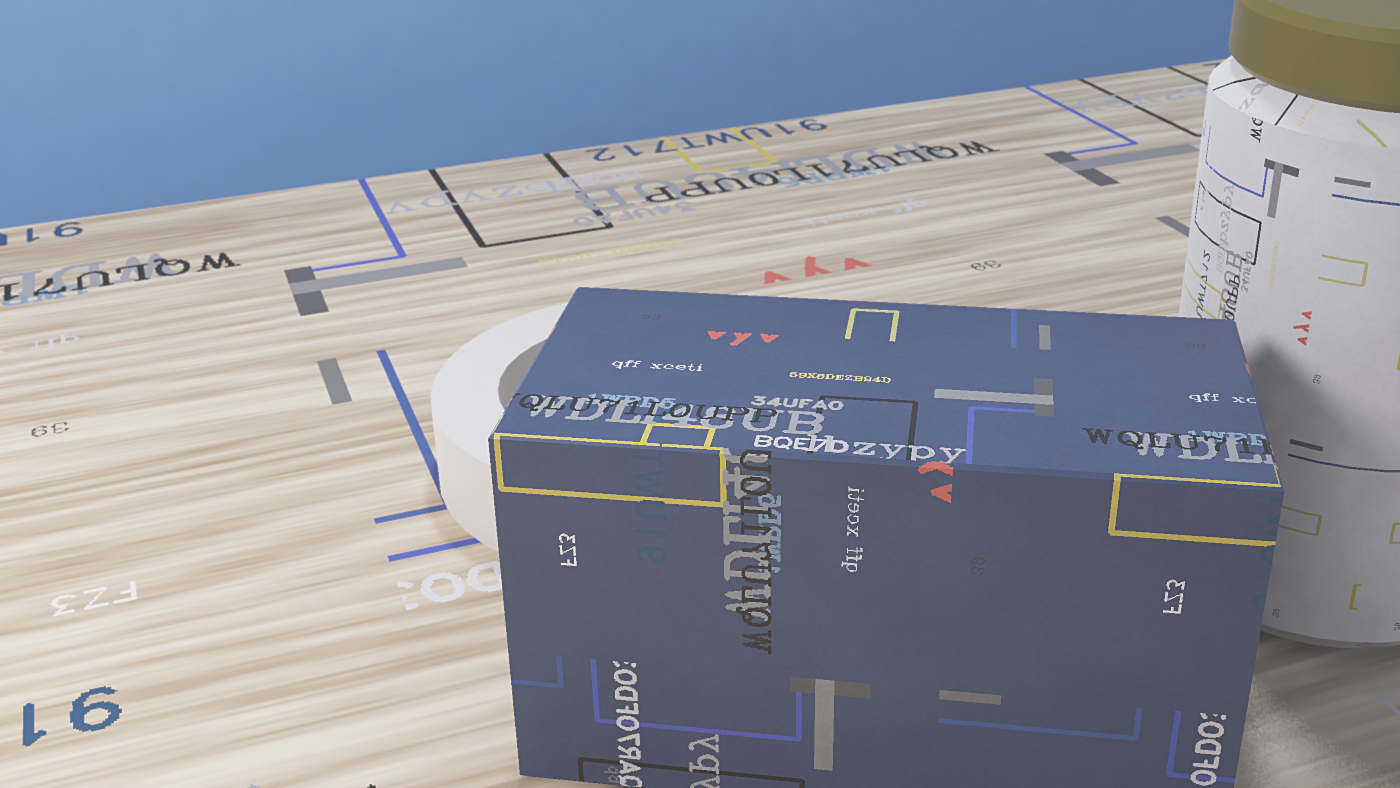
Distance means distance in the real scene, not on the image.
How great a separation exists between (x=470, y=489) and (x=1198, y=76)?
46.2 cm

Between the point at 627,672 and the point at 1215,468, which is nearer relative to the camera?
the point at 1215,468

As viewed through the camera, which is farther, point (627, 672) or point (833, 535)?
point (627, 672)

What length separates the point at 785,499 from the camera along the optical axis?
27.3 centimetres

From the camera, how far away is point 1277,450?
1.064 feet

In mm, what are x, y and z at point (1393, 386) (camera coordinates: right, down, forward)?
(133, -1, 308)

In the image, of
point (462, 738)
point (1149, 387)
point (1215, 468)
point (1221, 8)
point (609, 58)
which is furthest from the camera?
point (1221, 8)

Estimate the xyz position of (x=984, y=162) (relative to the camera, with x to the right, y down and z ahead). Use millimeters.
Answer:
(110, -89, 621)

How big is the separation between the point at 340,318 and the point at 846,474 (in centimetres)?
27.6

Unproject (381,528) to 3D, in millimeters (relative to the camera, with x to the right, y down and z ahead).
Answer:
(-78, 33, 395)

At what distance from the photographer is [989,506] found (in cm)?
26.7

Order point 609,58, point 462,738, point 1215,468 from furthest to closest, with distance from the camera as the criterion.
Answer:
1. point 609,58
2. point 462,738
3. point 1215,468

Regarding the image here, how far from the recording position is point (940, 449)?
0.883ft

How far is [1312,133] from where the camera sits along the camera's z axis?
0.296 meters

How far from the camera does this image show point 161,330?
1.641 feet

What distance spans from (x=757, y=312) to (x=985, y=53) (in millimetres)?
524

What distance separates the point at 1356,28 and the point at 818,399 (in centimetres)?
11.7

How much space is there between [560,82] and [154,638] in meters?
0.427

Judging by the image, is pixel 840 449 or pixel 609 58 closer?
pixel 840 449

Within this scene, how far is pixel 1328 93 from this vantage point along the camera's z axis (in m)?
0.294

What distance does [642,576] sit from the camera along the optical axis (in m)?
0.286

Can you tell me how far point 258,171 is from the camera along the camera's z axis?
27.59 inches
